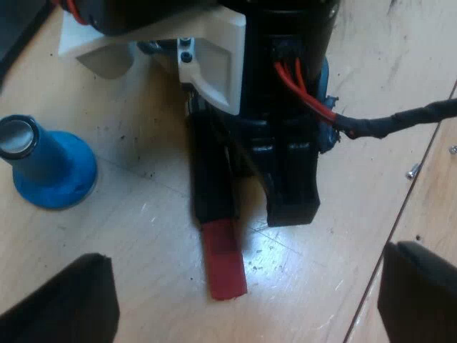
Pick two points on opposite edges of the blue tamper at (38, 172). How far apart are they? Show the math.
Actual size ~ 4.7 cm
Endpoints: (27, 200), (56, 131)
Size in the image = sqrt((56 - 27)**2 + (200 - 131)**2) = 75 px
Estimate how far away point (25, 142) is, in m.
0.217
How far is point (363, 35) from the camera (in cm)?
32.8
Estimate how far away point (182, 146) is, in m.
0.296
